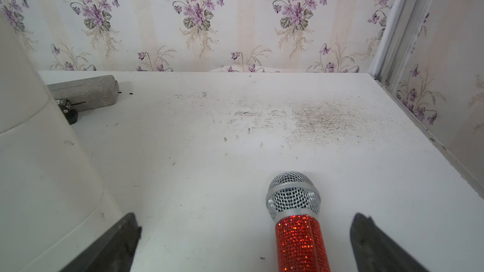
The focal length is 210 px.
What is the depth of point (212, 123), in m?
0.342
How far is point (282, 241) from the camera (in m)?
0.170
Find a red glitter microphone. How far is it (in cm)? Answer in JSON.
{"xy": [293, 196], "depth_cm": 18.7}
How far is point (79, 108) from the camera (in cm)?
36.9
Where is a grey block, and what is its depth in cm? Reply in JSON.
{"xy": [94, 92], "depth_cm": 37.4}
